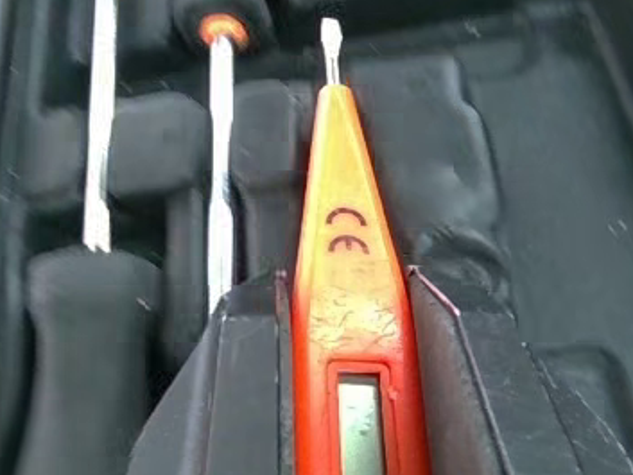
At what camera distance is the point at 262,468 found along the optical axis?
2.40 inches

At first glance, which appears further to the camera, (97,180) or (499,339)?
(97,180)

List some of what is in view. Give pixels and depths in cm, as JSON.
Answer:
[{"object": "small all-orange screwdriver", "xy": [352, 366], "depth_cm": 8.7}]

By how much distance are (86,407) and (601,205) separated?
0.091m

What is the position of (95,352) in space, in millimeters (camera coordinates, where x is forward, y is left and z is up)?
(106, 34, -18)

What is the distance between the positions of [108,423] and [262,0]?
8.6cm

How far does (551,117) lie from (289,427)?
91mm

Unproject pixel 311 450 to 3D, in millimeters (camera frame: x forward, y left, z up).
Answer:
(80, 1, -24)

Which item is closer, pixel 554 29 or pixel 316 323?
pixel 316 323

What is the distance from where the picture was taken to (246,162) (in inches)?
4.78

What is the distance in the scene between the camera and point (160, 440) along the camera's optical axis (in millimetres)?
67

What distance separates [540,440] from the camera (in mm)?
64

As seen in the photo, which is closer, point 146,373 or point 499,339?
point 499,339

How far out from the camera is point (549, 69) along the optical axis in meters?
0.138

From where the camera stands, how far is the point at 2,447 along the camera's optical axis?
104mm

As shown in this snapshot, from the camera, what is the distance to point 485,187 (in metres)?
0.112

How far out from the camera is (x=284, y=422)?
0.067 m

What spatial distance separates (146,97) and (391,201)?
0.051 m
